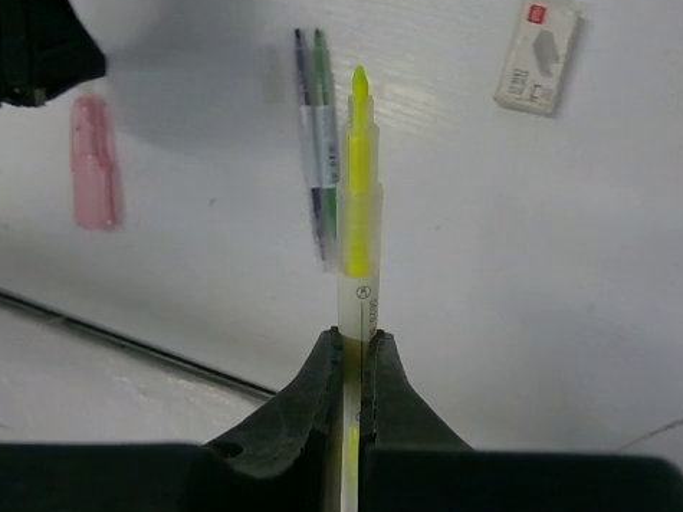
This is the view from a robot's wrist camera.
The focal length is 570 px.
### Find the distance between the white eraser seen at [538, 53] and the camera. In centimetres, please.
Approx. 29.4 centimetres

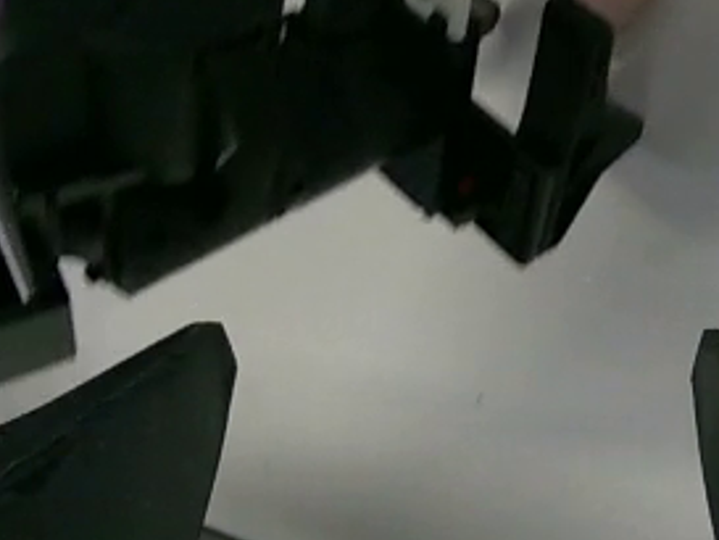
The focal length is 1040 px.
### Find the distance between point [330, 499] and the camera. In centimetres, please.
Approx. 54.8 centimetres

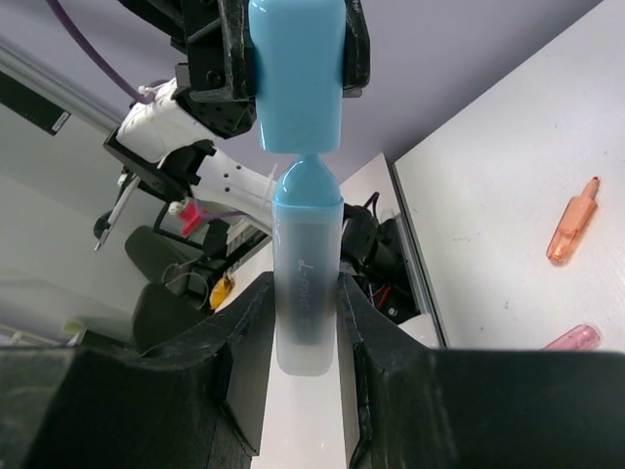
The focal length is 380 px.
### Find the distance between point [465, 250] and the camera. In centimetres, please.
Approx. 53.8 centimetres

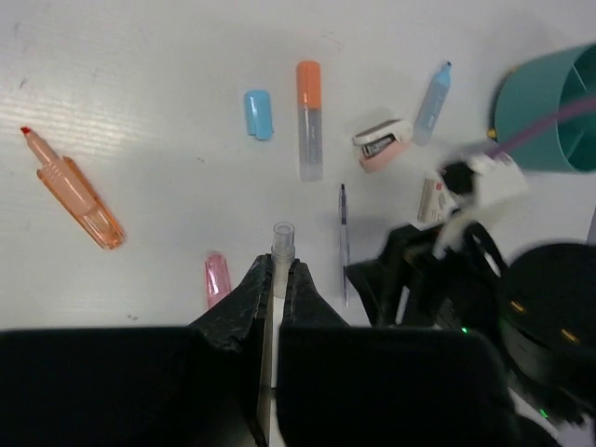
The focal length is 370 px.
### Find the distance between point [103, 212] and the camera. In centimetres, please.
Approx. 31.0 centimetres

